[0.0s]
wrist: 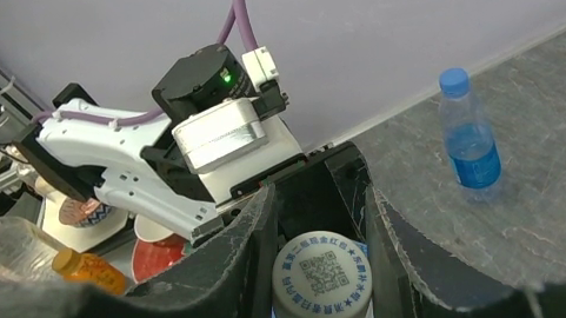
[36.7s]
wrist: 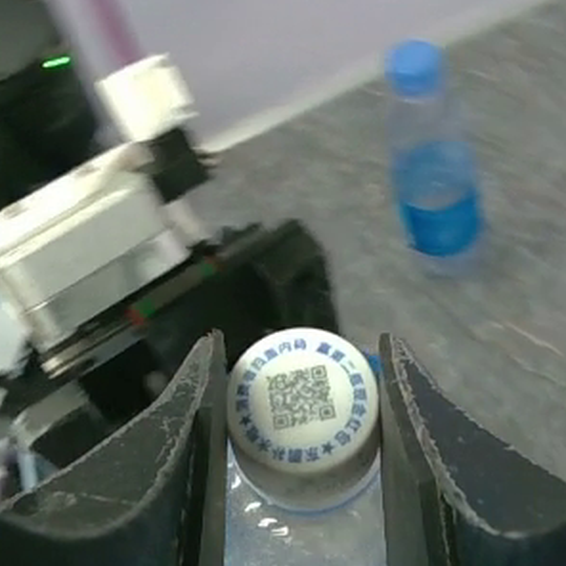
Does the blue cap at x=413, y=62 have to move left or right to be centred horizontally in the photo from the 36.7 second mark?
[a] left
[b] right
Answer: a
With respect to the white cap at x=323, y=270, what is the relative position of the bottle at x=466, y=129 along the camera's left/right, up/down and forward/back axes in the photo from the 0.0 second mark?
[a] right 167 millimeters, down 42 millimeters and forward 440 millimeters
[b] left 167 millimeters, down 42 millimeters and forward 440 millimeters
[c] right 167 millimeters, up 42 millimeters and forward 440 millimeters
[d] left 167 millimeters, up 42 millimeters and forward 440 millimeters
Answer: c
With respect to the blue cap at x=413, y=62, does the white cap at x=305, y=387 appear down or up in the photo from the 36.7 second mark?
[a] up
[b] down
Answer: b
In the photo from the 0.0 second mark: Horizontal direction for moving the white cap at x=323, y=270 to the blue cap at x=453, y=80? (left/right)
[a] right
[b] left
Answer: a
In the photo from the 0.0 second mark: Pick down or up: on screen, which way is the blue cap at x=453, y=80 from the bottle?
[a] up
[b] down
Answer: a
